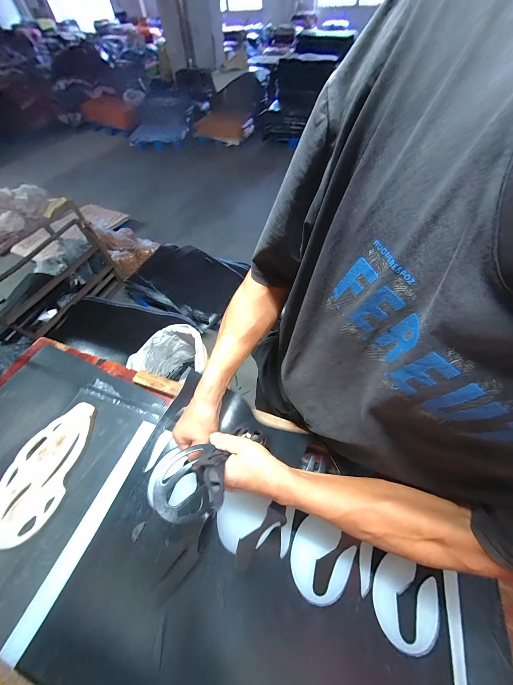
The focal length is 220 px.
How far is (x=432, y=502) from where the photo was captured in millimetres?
265

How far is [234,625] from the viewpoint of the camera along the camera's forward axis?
1.021 feet

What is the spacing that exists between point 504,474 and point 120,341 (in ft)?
5.404

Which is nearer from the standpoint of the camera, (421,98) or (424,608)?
(421,98)

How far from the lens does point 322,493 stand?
288mm

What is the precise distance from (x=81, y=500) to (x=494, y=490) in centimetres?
61.4

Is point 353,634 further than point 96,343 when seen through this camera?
No

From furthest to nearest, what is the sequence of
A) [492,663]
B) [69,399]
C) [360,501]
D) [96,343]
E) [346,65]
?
[96,343] → [69,399] → [492,663] → [360,501] → [346,65]

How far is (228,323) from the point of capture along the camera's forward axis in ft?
1.176

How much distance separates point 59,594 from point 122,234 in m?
2.461

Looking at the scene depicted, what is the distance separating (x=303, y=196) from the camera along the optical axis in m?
0.224

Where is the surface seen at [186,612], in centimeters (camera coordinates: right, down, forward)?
(-10.0, 38.4, 31.0)

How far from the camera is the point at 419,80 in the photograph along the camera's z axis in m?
0.135

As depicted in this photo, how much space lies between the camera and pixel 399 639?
302 mm

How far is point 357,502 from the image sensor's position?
27.7 centimetres

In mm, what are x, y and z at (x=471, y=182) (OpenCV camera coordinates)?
(130, -97, 132)

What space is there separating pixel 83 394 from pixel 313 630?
2.047ft

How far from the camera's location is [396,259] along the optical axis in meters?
0.170

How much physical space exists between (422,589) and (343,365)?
37.0 cm

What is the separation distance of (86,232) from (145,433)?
1876mm

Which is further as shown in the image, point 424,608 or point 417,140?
point 424,608

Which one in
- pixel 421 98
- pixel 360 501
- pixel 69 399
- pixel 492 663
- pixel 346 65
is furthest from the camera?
pixel 69 399

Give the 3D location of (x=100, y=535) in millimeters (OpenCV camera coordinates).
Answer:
(-262, 322, 364)
